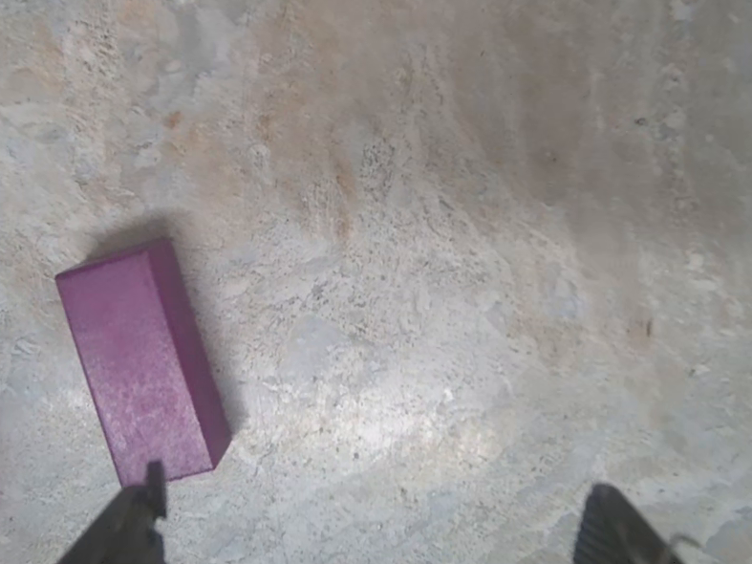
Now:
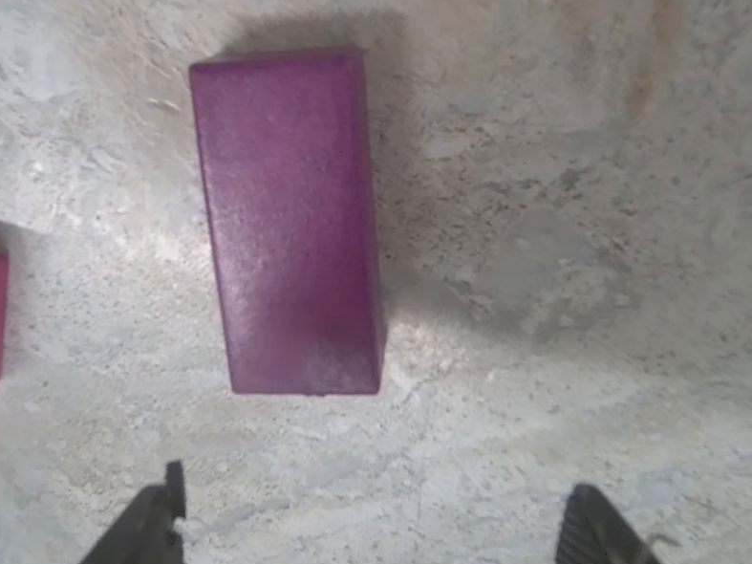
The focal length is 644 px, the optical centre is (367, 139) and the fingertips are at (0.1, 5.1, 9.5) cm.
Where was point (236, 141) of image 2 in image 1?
[90, 315]
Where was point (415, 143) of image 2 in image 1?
[216, 290]
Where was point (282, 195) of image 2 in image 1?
[125, 344]
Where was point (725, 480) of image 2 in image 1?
[486, 483]
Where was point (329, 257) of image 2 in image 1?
[166, 378]
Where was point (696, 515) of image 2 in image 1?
[476, 516]
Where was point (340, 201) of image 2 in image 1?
[165, 339]
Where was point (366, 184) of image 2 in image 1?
[188, 324]
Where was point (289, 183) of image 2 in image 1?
[128, 335]
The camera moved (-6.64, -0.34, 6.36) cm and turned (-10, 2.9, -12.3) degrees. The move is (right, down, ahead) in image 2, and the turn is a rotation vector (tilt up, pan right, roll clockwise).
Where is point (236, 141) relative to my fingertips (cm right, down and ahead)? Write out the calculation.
Match in image 1: (90, 315)
Lens distortion: small
Corrected for the turn = (90, 315) rotated by (10, -2.9, 12.3) degrees = (38, 136)
Shift in x = 38 − 236 = -198 px
Pixels from centre = 38 − 367 = -329 px
Depth = (focal length × move right − pixels from centre × move ahead) ÷ shift = (644 × (-6.64) − (-329) × 6.36) ÷ (-198) = (-4276.16 − (-2092.44)) ÷ (-198) = -2183.72 ÷ (-198) = 11.0 cm
Right of the camera = (x − centre x) × depth ÷ focal length = (236 − 367) × 11.0 ÷ 644 = -2.2 cm
Down from the camera = (y − centre y) × depth ÷ focal length = (141 − 139) × 11.0 ÷ 644 = 0.0 cm
Offset = (right, down, depth) − fingertips = (-2.2, 0.0, 11.0) − (0.1, 5.1, 9.5) = (-2.3, -5.1, 1.5) cm
Between the fingers? no
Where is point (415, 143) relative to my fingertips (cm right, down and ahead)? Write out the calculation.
Match in image 1: (216, 290)
Lens distortion: small
Corrected for the turn = (216, 290) rotated by (10, -2.9, 12.3) degrees = (168, 139)
Shift in x = 168 − 415 = -247 px
Pixels from centre = 168 − 367 = -199 px
Depth = (focal length × move right − pixels from centre × move ahead) ÷ shift = (644 × (-6.64) − (-199) × 6.36) ÷ (-247) = (-4276.16 − (-1265.64)) ÷ (-247) = -3010.52 ÷ (-247) = 12.2 cm
Right of the camera = (x − centre x) × depth ÷ focal length = (415 − 367) × 12.2 ÷ 644 = 0.9 cm
Down from the camera = (y − centre y) × depth ÷ focal length = (143 − 139) × 12.2 ÷ 644 = 0.1 cm
Offset = (right, down, depth) − fingertips = (0.9, 0.1, 12.2) − (0.1, 5.1, 9.5) = (0.8, -5.0, 2.7) cm
Between the fingers? no
